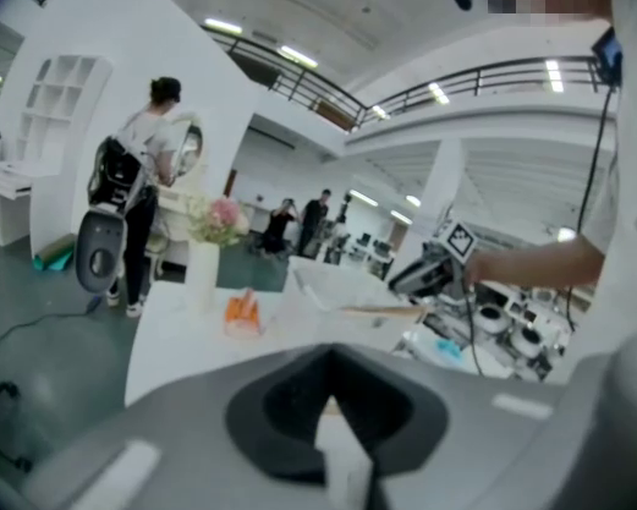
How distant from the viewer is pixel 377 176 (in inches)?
166.73

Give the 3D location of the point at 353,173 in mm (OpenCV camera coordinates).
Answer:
(938, -2210, 4641)

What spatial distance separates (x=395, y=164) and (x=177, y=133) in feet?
11.563

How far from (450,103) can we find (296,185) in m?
3.458

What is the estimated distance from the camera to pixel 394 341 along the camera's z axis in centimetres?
47.1

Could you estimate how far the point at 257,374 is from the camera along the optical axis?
6.5cm

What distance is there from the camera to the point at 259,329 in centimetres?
47.7

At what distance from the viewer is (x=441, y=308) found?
1.381 meters

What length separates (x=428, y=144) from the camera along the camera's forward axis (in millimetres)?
1794

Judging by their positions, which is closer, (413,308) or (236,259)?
(413,308)

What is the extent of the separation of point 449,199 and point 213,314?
201.2 cm

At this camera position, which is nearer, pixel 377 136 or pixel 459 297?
pixel 459 297

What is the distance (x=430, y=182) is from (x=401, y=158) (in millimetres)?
1648

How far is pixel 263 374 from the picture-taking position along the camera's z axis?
0.066 metres

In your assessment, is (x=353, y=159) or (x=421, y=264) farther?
(x=353, y=159)

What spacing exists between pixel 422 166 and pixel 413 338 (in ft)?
9.284

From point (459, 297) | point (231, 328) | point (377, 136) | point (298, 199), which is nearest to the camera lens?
point (459, 297)

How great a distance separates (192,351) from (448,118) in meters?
2.644

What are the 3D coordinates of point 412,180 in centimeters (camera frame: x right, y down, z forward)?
(206.6, -165.6, 360.4)

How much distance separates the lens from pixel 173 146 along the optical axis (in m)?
1.354

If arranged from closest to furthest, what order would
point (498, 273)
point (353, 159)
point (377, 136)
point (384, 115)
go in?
point (498, 273) → point (377, 136) → point (384, 115) → point (353, 159)

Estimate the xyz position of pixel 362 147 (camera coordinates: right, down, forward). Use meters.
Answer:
(0.756, -1.896, 2.900)

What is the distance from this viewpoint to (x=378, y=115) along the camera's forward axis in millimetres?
2999
